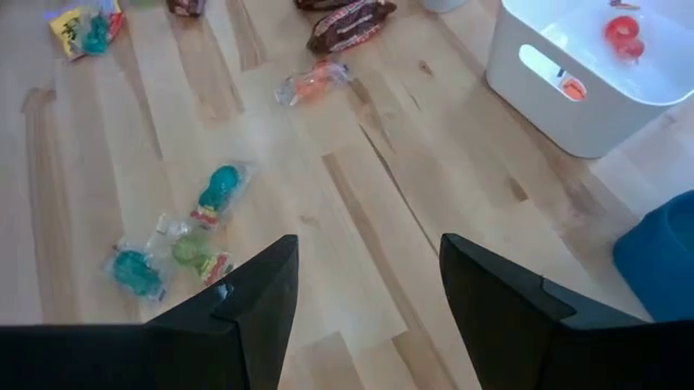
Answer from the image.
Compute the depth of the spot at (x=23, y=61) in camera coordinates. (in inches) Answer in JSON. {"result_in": 15.6}
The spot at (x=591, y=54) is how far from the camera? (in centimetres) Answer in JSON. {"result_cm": 32.1}
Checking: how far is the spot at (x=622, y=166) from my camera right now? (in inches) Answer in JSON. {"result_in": 11.0}
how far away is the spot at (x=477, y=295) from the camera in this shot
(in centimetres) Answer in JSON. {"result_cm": 8.4}
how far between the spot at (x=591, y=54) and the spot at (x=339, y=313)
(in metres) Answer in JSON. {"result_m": 0.321}
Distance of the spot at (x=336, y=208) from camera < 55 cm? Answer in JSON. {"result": true}
